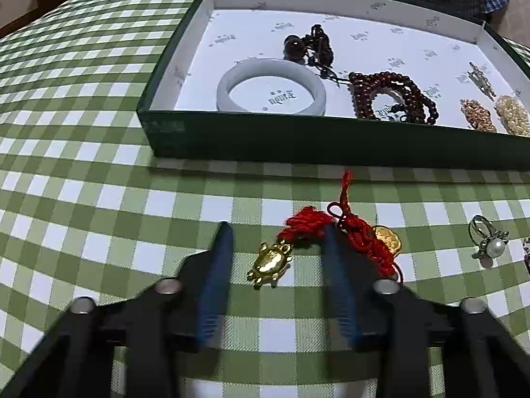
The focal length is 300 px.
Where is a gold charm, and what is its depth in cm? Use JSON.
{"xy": [272, 263], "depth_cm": 11.4}
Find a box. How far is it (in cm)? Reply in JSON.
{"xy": [240, 18], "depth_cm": 25.6}
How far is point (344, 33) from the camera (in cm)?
25.3
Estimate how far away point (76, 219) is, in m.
0.121
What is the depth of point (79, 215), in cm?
12.3
